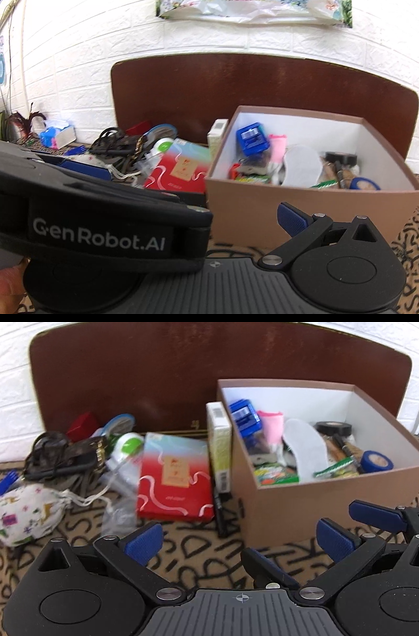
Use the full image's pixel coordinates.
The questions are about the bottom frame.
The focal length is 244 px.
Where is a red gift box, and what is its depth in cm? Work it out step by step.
Pixel: (174, 484)
Endpoints: (140, 474), (210, 481)
Size in pixels = sqrt((210 - 140)^2 + (481 - 474)^2) = 70 px
True size: about 9.9 cm
Distance = focal length * true size / size in pixels = 244 * 9.9 / 70 = 34.5 cm
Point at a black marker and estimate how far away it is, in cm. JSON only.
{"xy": [222, 516], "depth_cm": 31.6}
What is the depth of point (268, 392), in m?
0.44
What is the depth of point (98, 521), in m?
0.29
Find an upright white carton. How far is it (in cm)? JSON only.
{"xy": [218, 445], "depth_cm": 30.8}
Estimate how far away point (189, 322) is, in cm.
34.2
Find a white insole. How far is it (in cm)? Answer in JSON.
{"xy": [305, 446], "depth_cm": 38.7}
